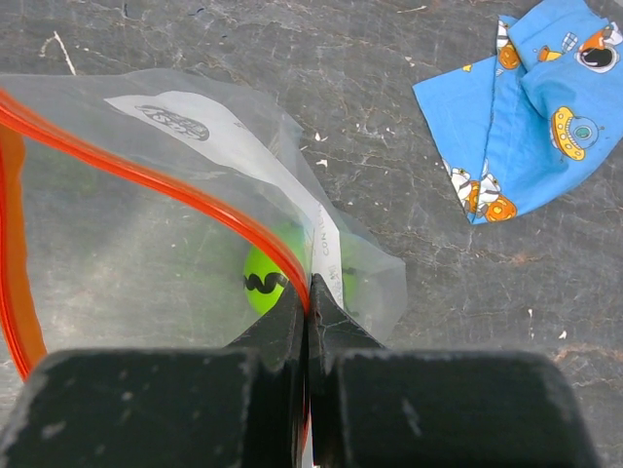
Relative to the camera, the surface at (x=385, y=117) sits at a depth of 14.8 in.
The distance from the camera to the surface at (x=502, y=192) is 15.3 in.
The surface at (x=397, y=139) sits 14.8 in from the camera.
